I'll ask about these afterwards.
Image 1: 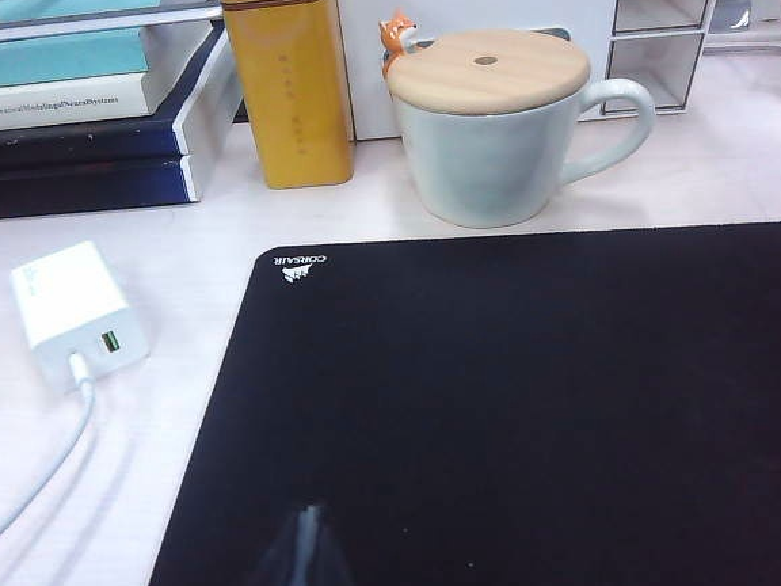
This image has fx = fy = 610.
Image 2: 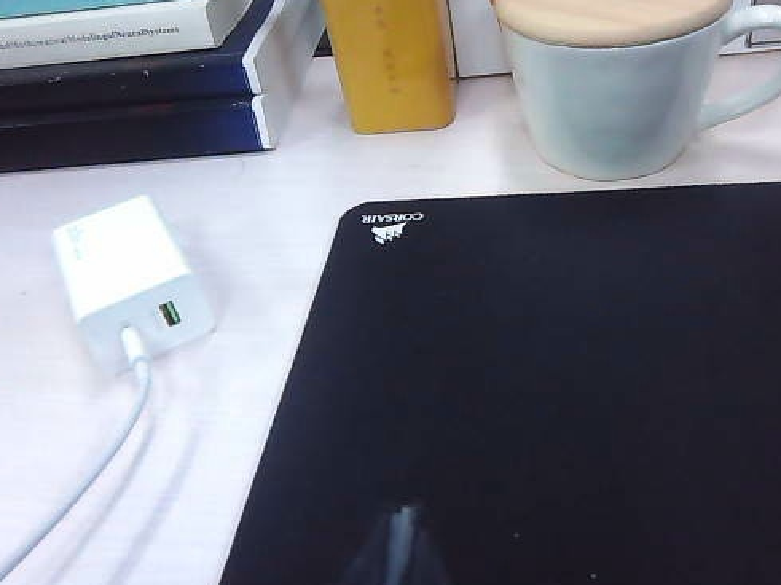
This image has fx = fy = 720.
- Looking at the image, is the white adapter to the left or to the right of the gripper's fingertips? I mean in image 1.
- Left.
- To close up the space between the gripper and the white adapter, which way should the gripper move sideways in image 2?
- Left.
